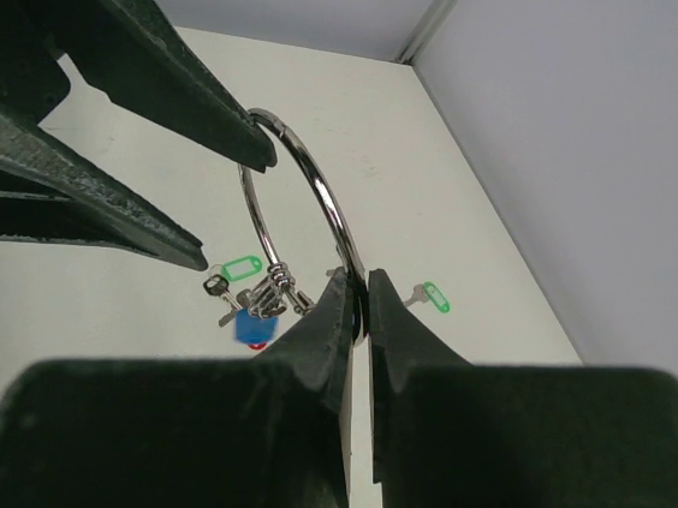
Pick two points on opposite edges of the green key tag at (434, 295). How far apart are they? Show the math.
Physical size ≈ 5.0 cm
Edges: (424, 283), (448, 311)
Size in pixels = √((448 - 424)² + (311 - 283)²) = 37 px
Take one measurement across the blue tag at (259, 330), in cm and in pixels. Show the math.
Physical size ≈ 3.9 cm
Edges: (236, 323), (273, 334)
Size in pixels = √((273 - 236)² + (334 - 323)²) = 39 px
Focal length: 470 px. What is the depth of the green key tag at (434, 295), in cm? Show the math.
Depth = focal length × physical size / size in pixels = 470 × 5.0 / 37 = 63.5 cm
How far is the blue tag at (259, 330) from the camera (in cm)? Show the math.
Depth = focal length × physical size / size in pixels = 470 × 3.9 / 39 = 47.0 cm
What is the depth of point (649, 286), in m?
0.647
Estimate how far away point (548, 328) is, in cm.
71.1
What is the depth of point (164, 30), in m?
0.123
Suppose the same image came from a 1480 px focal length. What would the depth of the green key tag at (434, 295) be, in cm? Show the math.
Depth = focal length × physical size / size in pixels = 1480 × 5.0 / 37 = 200.0 cm
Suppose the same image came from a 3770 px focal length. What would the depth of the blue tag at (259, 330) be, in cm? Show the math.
Depth = focal length × physical size / size in pixels = 3770 × 3.9 / 39 = 377.0 cm
